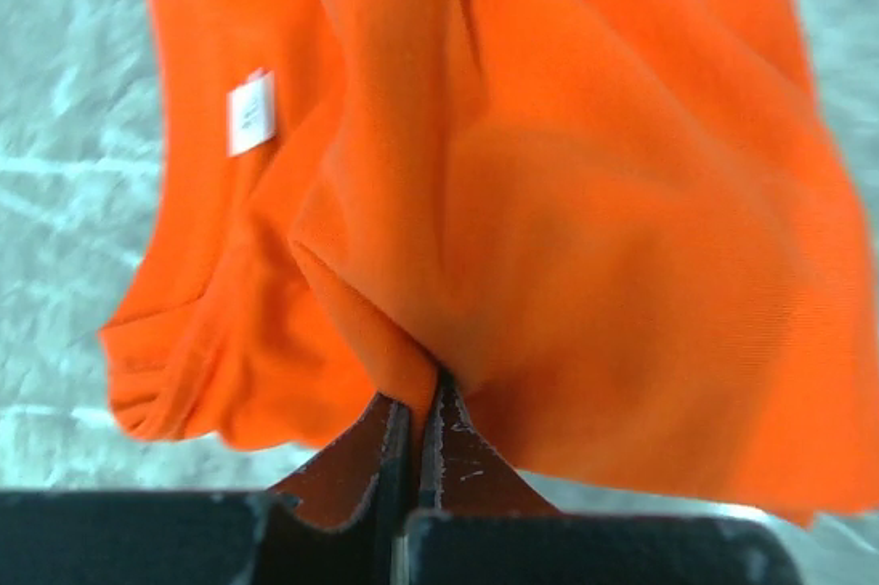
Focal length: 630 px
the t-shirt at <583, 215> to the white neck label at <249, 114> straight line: 13.4 cm
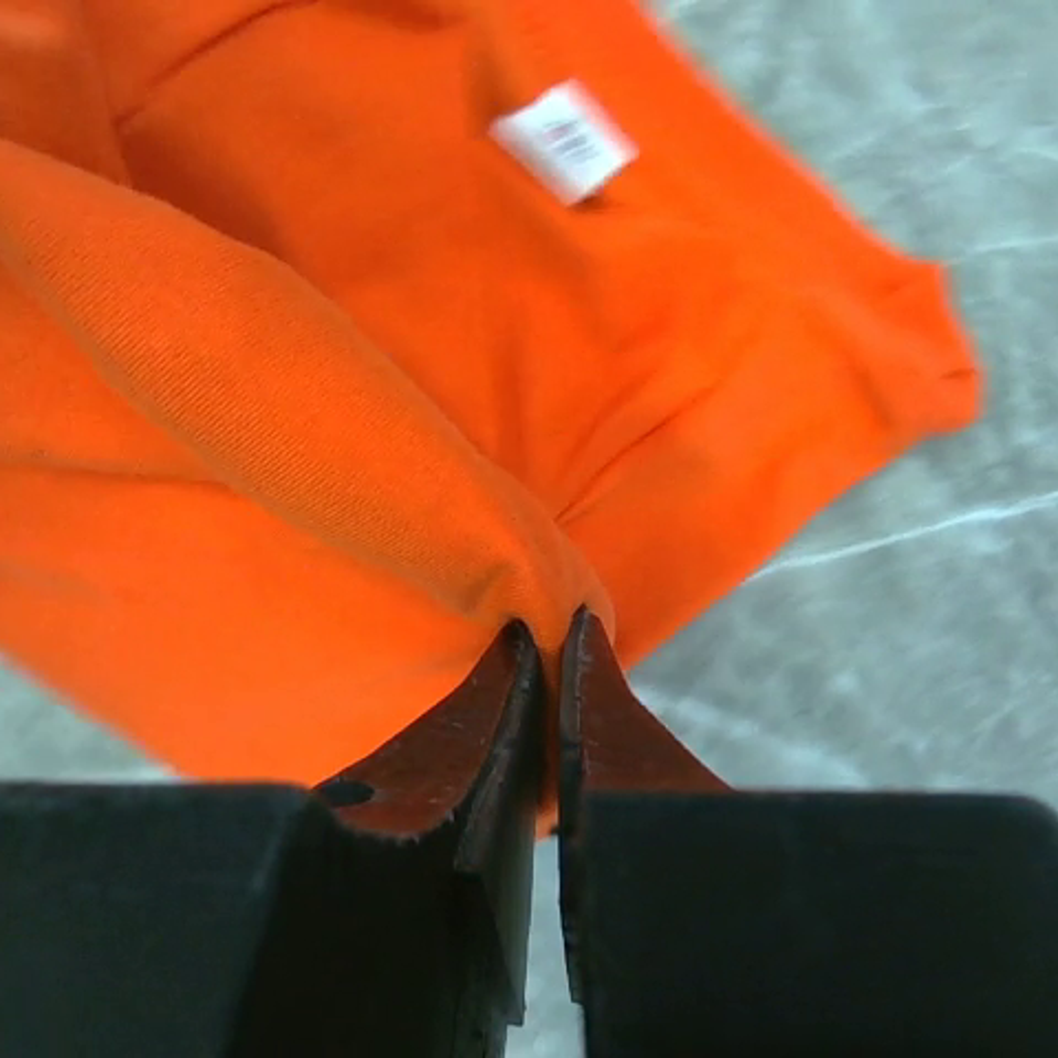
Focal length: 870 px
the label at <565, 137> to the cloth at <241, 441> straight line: 12.6 cm
